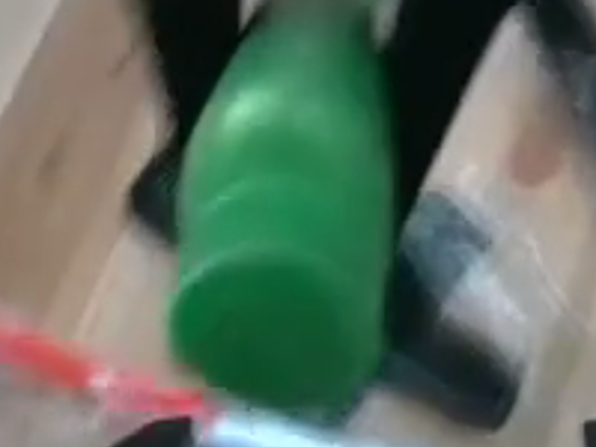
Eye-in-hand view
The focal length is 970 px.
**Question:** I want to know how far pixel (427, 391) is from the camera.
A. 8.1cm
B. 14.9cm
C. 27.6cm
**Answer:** C

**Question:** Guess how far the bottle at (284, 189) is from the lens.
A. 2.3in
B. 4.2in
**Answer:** B

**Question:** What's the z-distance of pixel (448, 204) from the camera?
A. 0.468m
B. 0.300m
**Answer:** B

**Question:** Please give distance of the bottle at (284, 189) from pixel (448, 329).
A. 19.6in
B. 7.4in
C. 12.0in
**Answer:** B

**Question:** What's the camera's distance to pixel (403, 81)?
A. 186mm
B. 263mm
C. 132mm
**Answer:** C

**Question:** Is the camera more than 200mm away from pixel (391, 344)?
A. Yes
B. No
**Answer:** A

